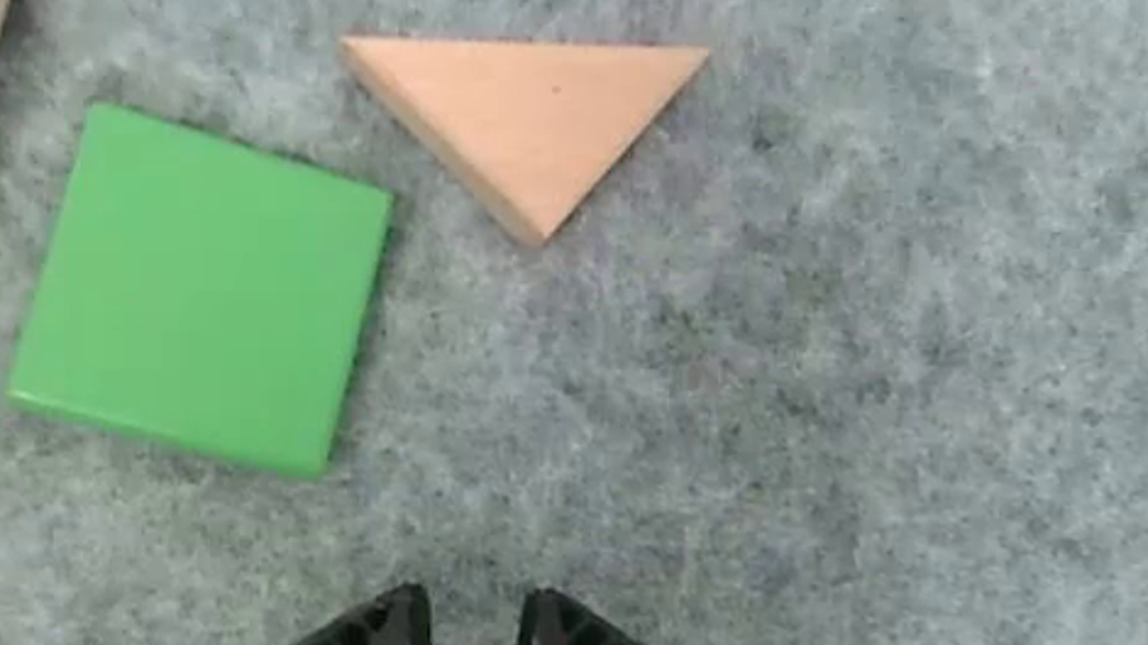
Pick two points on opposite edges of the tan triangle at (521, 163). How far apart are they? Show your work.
Real span ≈ 2.3 cm
Edges: (519, 237), (525, 42)
Apparent span = sqrt((525 - 519)^2 + (237 - 42)^2) = 195 px
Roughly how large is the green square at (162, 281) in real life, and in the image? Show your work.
Real span ≈ 3.3 cm
Edges: (51, 252), (358, 333)
Apparent span = sqrt((358 - 51)^2 + (333 - 252)^2) = 318 px
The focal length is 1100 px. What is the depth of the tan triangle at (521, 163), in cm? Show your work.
Depth = focal length * real span / apparent span = 1100 * 2.3 / 195 = 13.0 cm
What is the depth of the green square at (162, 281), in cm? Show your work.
Depth = focal length * real span / apparent span = 1100 * 3.3 / 318 = 11.4 cm
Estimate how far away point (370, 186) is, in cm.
12.7
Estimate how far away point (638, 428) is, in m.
0.141
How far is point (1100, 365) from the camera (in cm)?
16.1
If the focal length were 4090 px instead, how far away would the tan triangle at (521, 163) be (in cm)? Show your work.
Depth = focal length * real span / apparent span = 4090 * 2.3 / 195 = 48.2 cm
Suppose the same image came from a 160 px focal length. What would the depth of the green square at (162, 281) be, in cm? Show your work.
Depth = focal length * real span / apparent span = 160 * 3.3 / 318 = 1.7 cm
